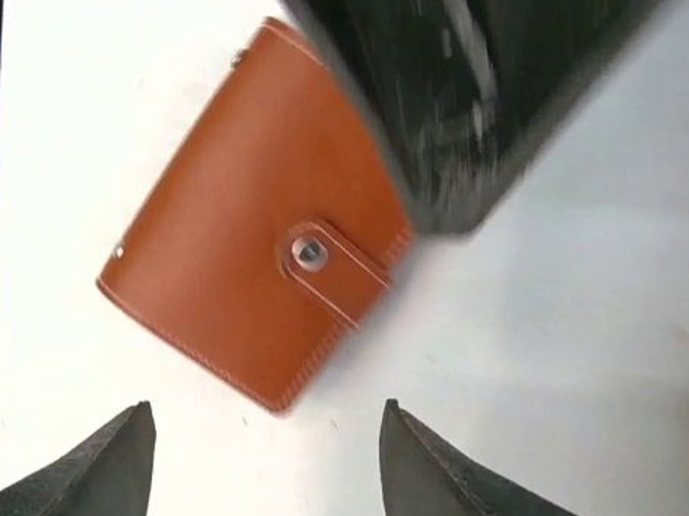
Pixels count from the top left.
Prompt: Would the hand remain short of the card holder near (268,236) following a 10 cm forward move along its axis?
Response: No.

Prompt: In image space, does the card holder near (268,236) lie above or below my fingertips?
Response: Above.

